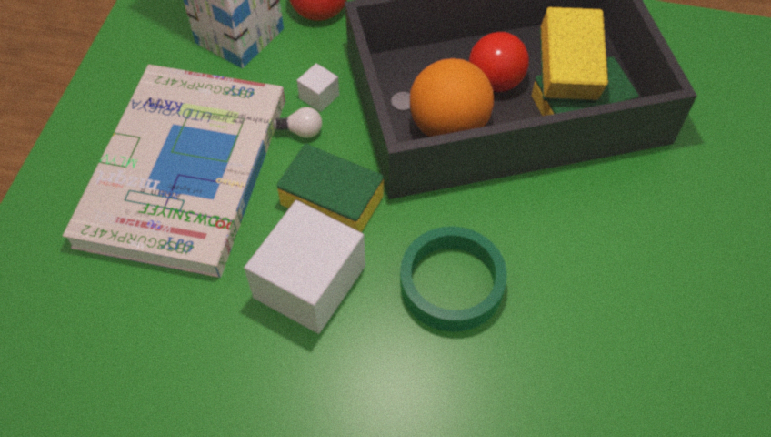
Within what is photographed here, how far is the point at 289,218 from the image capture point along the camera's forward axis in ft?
2.333

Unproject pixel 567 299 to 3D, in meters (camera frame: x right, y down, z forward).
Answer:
(0.166, 0.074, 0.732)

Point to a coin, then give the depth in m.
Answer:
[401,101], 0.852 m

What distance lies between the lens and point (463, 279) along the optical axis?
74.4 centimetres

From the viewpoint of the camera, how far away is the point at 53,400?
683 millimetres

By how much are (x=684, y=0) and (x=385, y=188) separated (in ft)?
5.325

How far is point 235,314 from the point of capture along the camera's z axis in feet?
2.380

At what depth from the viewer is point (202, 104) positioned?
82.6cm

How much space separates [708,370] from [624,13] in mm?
385

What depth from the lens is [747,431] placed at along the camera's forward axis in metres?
0.667

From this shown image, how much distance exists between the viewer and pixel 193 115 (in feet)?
2.686

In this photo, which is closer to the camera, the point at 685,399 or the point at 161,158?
the point at 685,399

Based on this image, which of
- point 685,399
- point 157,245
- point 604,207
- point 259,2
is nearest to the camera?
point 685,399

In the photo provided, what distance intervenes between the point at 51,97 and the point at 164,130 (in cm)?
128.7

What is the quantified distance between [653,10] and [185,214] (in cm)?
57.6

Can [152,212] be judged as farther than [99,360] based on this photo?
Yes

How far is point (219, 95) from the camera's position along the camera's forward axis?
833 mm

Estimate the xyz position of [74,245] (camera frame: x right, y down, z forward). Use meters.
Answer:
(-0.293, 0.025, 0.759)

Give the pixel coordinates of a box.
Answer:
(306,266)
